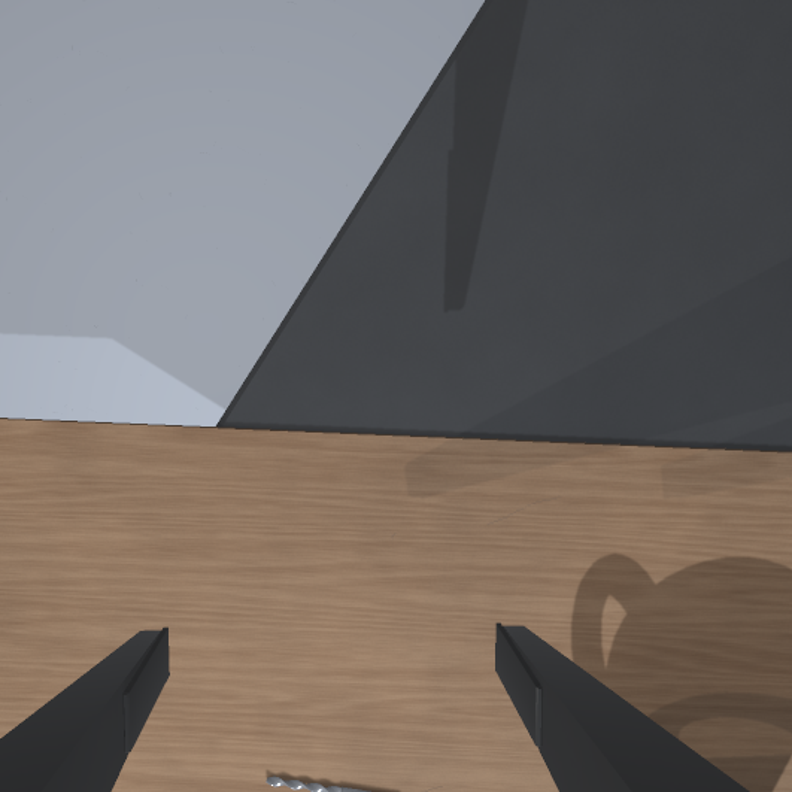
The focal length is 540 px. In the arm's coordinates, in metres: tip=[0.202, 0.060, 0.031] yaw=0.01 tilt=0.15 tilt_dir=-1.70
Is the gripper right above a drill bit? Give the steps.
Drill bit: at (309, 786)
Going straight down, the gripper lands at: (335, 523)
Error right in the picture ≈ -0.011 m
Error up in the picture ≈ -0.107 m
Picture right, in the arm's axes = (cos(yaw), sin(yaw)) = (cos(0.01), sin(0.01)) = (1.000, 0.010)
Picture up, in the arm's axes = (-sin(yaw), cos(yaw)) = (-0.010, 1.000)
Move = error right · picture right + error up · picture up = -0.011 · (1.000, 0.010) + (-0.107) · (-0.010, 1.000) = (-0.010, -0.107) m
New position = tip + move = (0.202, 0.060) + (-0.010, -0.107) = (0.192, -0.047) m
Distance to move = √((-0.010)² + (-0.107)²) = 0.107 m
Lined up (within 0.02 m)? 0.107 ≥ 0.02, so no
